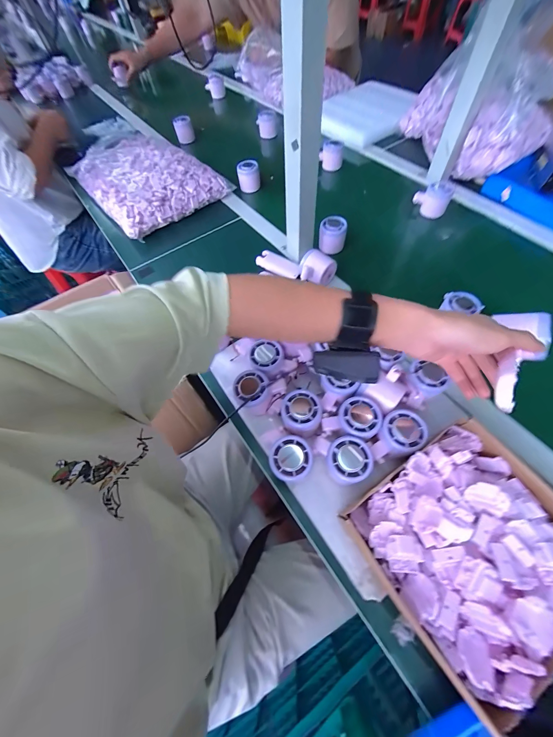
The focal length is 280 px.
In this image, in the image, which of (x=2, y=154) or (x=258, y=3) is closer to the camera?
(x=2, y=154)

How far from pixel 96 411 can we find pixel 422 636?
0.405m

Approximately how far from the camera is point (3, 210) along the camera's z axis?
87.4 cm

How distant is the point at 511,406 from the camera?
0.869 feet

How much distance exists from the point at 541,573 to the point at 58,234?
1.420m

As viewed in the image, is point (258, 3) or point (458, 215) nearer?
point (458, 215)

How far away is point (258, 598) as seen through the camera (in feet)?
1.466

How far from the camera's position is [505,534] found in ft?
0.915

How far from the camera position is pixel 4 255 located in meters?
1.412

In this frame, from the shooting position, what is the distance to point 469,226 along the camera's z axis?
2.286 ft

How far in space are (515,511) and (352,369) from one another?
225 millimetres

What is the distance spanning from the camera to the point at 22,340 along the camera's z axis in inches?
7.26

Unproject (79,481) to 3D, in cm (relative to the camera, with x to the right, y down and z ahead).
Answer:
(-16.1, 9.2, 22.8)

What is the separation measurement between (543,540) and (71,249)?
140.7 cm

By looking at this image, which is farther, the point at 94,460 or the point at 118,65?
the point at 118,65

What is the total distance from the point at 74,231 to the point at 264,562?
1.206 meters

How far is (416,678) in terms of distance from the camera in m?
0.298

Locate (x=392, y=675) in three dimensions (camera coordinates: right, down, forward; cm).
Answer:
(22.5, 59.3, 54.1)

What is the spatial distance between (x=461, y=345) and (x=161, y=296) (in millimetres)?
289

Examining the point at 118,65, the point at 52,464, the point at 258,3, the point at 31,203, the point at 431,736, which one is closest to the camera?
the point at 52,464

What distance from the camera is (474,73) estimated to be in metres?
0.545

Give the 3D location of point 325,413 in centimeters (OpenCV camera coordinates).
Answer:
(7.0, 6.4, 40.1)

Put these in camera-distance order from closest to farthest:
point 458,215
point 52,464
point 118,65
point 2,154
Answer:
1. point 52,464
2. point 458,215
3. point 2,154
4. point 118,65
